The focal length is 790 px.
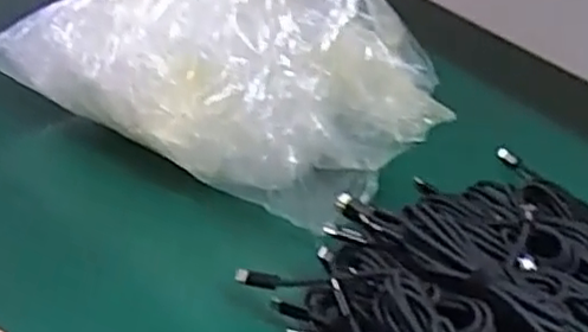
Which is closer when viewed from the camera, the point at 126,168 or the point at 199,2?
the point at 199,2

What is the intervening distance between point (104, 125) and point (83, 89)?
0.035m

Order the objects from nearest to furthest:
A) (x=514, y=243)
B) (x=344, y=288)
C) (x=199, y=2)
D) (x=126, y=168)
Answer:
(x=344, y=288) < (x=514, y=243) < (x=199, y=2) < (x=126, y=168)

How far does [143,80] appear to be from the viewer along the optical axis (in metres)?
0.565

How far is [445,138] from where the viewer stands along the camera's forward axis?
2.400ft

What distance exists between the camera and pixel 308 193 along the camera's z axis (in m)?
0.566

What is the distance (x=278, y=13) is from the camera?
1.681 ft

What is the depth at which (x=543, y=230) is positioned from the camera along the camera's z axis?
52.8 centimetres

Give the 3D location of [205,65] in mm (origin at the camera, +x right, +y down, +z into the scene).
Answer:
(-61, -69, 549)

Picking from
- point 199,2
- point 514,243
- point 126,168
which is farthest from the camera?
point 126,168

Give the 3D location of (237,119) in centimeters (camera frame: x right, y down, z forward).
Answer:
(-3.9, -3.2, 54.2)

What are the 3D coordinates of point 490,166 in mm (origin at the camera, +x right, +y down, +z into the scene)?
(178, 1, 712)

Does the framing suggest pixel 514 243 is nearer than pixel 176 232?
Yes

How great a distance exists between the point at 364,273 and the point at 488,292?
0.255 feet

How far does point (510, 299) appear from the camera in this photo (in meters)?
0.411

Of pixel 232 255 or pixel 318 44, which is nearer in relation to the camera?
pixel 318 44

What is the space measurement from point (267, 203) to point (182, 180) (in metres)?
0.070

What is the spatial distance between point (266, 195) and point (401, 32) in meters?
0.154

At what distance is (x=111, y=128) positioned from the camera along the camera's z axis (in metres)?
0.632

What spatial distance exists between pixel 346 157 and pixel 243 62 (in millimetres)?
112

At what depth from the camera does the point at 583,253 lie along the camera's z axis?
1.753ft

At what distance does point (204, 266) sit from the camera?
614 mm

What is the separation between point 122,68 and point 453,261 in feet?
0.930
